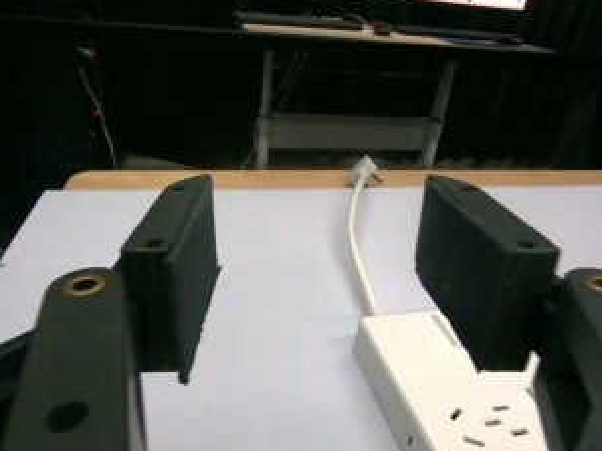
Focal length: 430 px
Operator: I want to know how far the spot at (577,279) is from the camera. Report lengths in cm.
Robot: 7.4 centimetres
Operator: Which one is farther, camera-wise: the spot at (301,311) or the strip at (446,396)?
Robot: The spot at (301,311)
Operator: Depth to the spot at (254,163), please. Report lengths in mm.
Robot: 2096 millimetres
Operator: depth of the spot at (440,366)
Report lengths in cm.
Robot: 22.5 centimetres
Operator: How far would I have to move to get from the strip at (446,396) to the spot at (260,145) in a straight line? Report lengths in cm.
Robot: 175.6 centimetres
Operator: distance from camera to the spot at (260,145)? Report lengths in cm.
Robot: 189.1 centimetres
